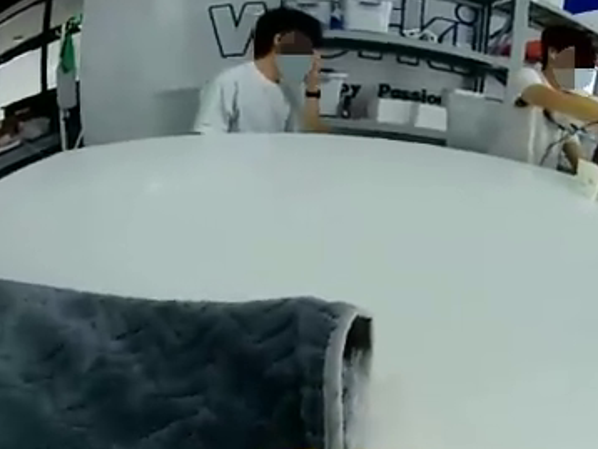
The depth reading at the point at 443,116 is 205.6 cm.
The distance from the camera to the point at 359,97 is 257.4 cm.
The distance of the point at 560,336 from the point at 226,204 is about 40.0 cm.
